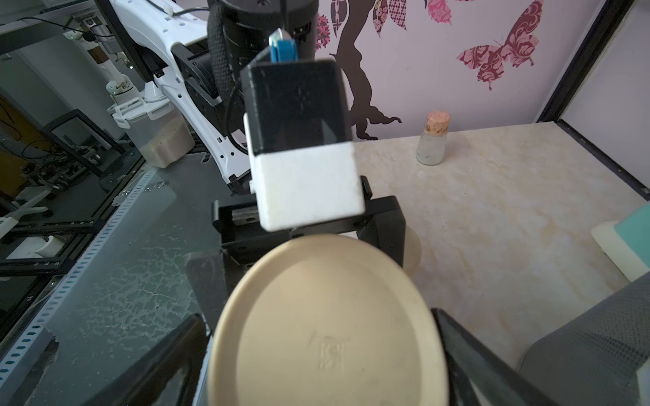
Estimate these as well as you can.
Tell me the sideways offset of the beige lid near (326, 334) relative to the end effector. (Unit: inches) Answer in a sentence. To line the gripper up with the beige lid near (326, 334), it needs to move 0.1 inches right.
